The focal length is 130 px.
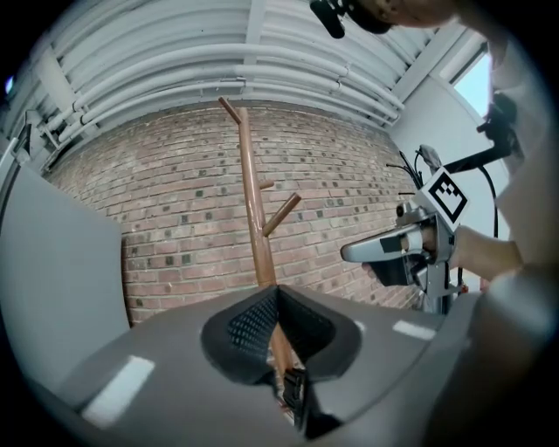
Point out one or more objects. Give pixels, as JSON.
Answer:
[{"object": "buckle", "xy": [294, 395]}]

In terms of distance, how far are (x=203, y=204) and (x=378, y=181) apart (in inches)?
47.80

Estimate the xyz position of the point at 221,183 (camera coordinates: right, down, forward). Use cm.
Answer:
(-27.3, -19.0, 59.4)

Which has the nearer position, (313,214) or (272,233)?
(272,233)

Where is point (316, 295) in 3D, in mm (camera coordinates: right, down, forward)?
(27, 50, 82)

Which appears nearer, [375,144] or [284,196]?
[284,196]

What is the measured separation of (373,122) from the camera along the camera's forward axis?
127.2cm

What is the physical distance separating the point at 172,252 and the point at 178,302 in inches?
8.28

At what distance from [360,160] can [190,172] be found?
3.845 feet

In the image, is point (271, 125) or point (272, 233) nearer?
point (272, 233)

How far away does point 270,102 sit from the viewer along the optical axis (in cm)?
89.2

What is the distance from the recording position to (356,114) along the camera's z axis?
115.6cm

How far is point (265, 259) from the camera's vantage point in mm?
219

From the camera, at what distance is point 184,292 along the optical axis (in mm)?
433

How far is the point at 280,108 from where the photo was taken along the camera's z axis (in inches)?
34.84

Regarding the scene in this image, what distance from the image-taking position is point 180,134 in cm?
62.9

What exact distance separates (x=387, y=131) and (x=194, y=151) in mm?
2385

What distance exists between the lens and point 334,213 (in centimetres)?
68.1
